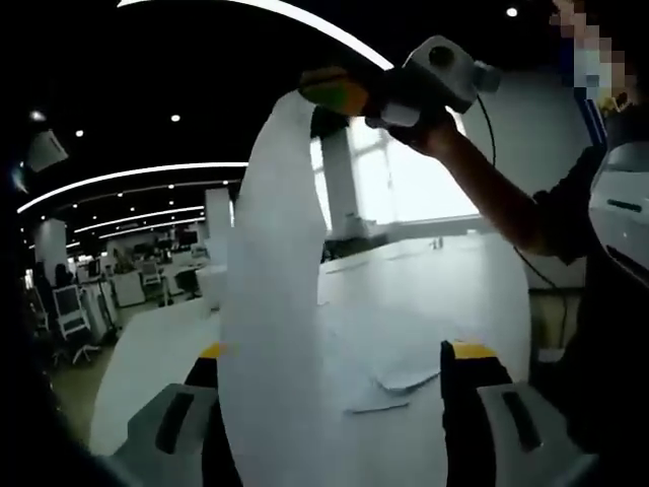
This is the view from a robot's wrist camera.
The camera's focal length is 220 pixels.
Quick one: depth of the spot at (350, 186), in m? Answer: 3.23
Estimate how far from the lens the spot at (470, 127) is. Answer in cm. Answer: 185
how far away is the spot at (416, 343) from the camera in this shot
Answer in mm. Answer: 361
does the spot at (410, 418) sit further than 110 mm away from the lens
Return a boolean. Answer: true
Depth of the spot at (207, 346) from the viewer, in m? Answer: 0.40
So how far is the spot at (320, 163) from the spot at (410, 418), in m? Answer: 3.84
